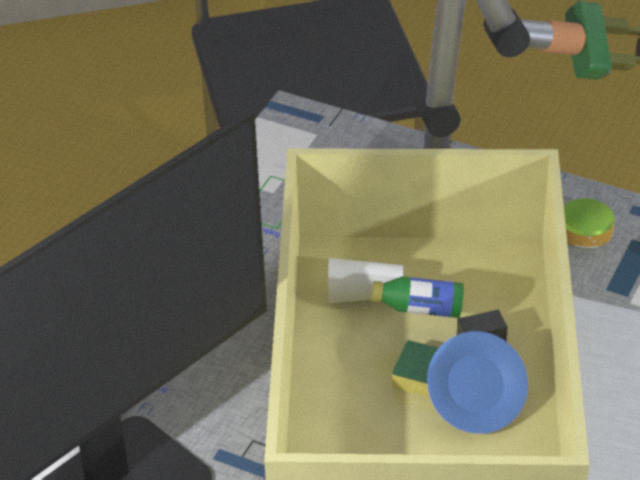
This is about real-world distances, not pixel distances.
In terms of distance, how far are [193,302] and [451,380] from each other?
1.302ft

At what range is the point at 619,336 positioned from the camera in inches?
101.08

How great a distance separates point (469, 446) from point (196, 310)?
0.428 metres

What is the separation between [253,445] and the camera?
7.985 ft

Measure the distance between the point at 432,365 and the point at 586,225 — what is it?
40.6 centimetres

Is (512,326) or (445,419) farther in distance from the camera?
(512,326)

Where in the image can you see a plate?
(477, 382)

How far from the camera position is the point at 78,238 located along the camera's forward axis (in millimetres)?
2058

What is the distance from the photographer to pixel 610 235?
106.48 inches

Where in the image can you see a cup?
(357,278)

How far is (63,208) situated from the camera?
13.335 ft

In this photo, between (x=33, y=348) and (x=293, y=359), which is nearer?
(x=33, y=348)

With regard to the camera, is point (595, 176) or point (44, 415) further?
point (595, 176)

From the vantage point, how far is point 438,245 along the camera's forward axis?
271.3 centimetres

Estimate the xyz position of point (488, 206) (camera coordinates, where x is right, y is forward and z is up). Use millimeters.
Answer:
(255, 2679, 51)

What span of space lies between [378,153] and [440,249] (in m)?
0.194

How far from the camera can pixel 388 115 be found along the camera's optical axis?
356.7cm

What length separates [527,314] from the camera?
2.601 m

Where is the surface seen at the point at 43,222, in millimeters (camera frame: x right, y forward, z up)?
(-630, 4031, 40)
